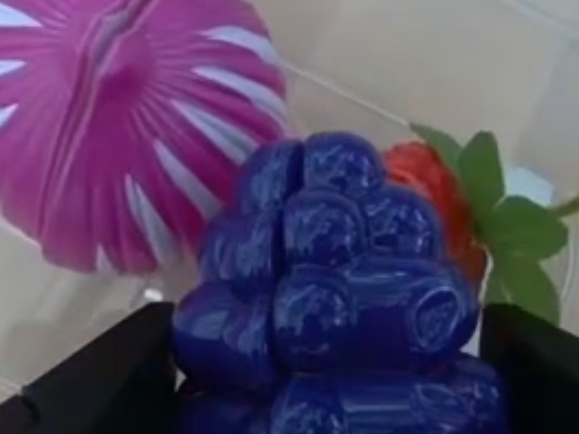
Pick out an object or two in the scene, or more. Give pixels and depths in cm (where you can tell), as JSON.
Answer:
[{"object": "small strawberry", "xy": [456, 212]}, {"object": "purple berry", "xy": [335, 364], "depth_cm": 8.4}, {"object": "pink striped fruit", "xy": [115, 93], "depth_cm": 10.1}]

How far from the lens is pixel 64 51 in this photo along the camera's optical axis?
0.336 feet

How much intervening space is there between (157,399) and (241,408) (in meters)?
0.01

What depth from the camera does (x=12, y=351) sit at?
0.14 metres

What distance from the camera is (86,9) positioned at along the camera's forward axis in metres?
0.10

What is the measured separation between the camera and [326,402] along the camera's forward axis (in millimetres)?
81

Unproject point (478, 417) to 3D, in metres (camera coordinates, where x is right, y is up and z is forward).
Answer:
(0.022, -0.023, 0.083)

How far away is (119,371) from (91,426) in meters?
0.01

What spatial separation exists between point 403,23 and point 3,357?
0.348ft

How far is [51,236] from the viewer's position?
0.10m

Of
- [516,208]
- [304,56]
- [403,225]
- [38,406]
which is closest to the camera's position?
[38,406]

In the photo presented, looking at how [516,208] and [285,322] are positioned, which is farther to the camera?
[516,208]

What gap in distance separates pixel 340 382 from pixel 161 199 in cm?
3.8

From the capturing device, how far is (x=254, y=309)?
8.8cm

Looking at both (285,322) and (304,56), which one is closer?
(285,322)

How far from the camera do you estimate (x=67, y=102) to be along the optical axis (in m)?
0.10

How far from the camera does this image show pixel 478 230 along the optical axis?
120mm

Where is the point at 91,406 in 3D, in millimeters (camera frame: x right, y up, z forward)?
(-20, -19, 72)
